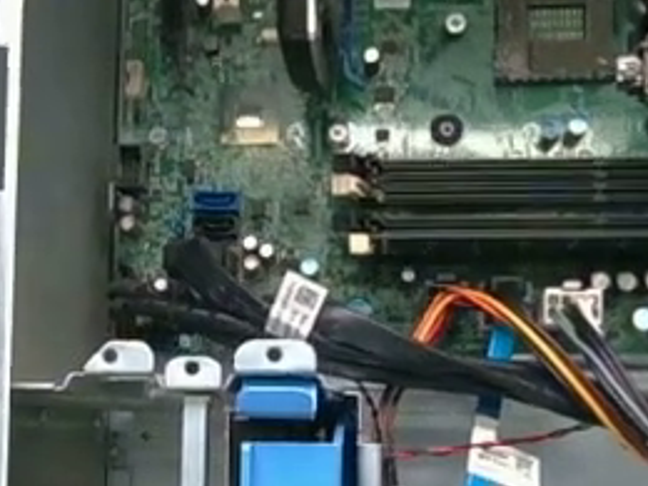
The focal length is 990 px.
The extra depth of the surface at x=626, y=267 over the surface at x=422, y=352 is 5.8 centimetres.
From the lens, the surface at x=315, y=1 is about 30.3 centimetres away.
In this photo, of the surface at x=51, y=3 and the surface at x=13, y=11, the more distant one is the surface at x=51, y=3.
The surface at x=589, y=26 has a depth from the camera of 36.5 centimetres.
The range from the camera to the surface at x=402, y=375 is 29.0 centimetres.
Straight-line distance, the surface at x=402, y=375 to the surface at x=13, y=11: 14.5 centimetres.
